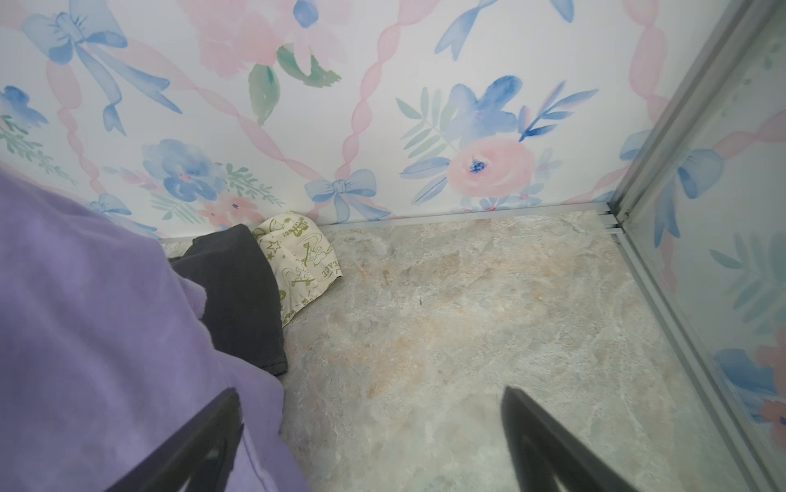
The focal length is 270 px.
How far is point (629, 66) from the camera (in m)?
0.349
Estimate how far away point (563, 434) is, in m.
0.067
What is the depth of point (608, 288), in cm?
40.0
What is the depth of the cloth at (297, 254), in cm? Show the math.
Actual span ~ 17.9 cm
Edges: (284, 213), (313, 300)
Apparent span = sqrt((313 - 284)**2 + (300 - 213)**2) = 92 px
Distance = focal length * actual span / apparent span = 270 * 17.9 / 92 = 52.5 cm
